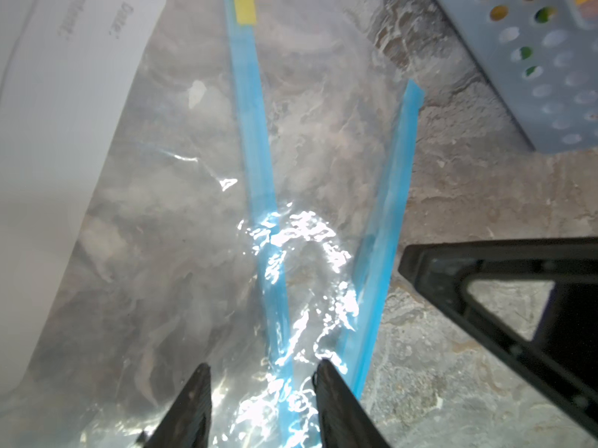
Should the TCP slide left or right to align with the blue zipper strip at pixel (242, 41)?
left

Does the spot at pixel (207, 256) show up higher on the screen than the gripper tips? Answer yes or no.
yes

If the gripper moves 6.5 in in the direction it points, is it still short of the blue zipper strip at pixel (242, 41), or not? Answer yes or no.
no

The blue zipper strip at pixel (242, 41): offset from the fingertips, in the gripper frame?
0.4 in to the left; 4.3 in up; 3.2 in forward

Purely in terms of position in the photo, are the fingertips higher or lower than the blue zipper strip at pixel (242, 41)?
lower

